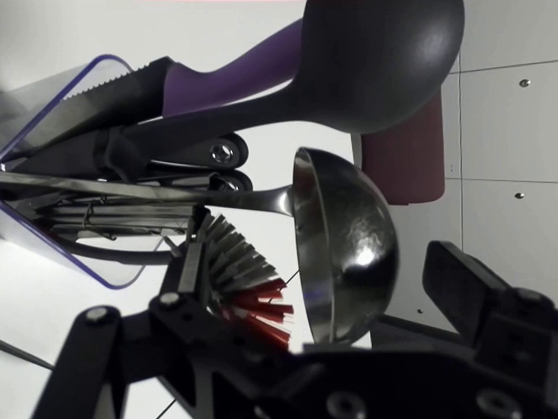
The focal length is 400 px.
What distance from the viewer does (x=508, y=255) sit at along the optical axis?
159.7 centimetres

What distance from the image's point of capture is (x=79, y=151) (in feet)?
0.77

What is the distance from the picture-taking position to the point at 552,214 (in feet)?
4.76

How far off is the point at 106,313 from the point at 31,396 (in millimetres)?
334

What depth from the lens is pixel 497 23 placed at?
1279 mm

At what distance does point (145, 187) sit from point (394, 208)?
163.4cm

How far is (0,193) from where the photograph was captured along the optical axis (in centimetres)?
28.0

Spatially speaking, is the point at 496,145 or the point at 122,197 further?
the point at 496,145

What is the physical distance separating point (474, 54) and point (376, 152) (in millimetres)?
427

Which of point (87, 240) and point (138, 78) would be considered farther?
point (87, 240)

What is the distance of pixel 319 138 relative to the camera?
715 mm

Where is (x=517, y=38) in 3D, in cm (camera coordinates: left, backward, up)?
(-70.9, -127.0, 51.2)

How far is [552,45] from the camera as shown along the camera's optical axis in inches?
48.67

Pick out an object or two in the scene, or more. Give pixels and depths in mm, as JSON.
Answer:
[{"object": "steel ladle", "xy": [361, 238], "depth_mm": 146}]

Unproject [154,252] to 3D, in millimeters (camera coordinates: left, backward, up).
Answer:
(76, -235, -26)

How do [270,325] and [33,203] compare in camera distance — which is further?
[33,203]

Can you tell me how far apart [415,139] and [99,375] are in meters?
1.32

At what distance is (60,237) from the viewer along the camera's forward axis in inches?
10.69
